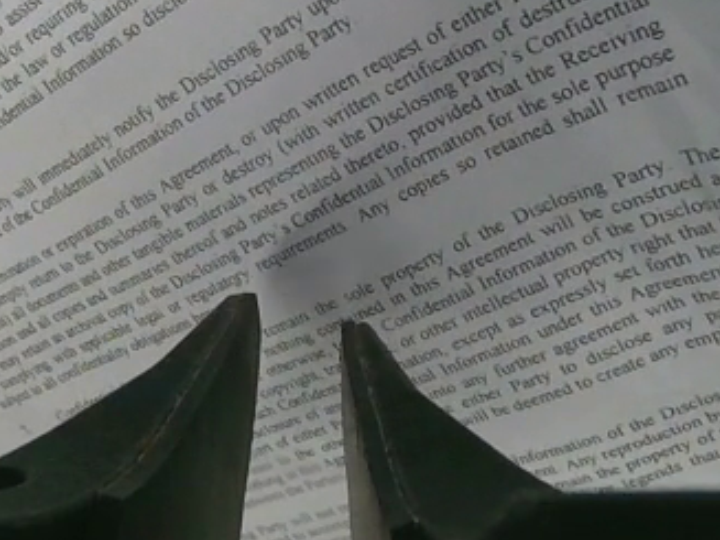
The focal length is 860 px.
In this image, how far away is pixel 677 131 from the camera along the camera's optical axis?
0.435ft

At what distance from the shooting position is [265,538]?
203mm

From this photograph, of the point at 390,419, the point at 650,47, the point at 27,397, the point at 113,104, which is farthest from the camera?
the point at 27,397

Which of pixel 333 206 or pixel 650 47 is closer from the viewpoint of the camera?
pixel 650 47

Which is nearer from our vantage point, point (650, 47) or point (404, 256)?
point (650, 47)

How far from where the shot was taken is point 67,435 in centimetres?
9.5

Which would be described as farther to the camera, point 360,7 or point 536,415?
point 536,415

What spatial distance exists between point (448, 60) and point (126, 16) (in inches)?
2.12

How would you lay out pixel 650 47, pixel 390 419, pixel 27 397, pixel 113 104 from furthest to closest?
pixel 27 397 → pixel 113 104 → pixel 650 47 → pixel 390 419

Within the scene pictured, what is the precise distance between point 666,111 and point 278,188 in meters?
0.065

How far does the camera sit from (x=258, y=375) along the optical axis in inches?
6.30

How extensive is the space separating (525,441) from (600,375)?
22 millimetres

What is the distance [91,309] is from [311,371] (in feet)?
0.156

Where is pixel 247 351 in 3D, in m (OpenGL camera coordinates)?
(-0.019, -0.014, -0.147)

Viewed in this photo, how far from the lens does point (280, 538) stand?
0.202m

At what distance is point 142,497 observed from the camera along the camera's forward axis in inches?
3.11

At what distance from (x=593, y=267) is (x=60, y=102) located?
9.8cm

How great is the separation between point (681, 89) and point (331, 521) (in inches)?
4.71

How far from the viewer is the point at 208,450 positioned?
11.6 centimetres

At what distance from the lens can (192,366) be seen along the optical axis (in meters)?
0.121

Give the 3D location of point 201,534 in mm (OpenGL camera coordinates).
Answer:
(-21, -35, -115)

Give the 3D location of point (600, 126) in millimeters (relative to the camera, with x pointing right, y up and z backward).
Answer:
(37, 22, -135)

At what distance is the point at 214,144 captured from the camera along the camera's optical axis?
0.151 metres
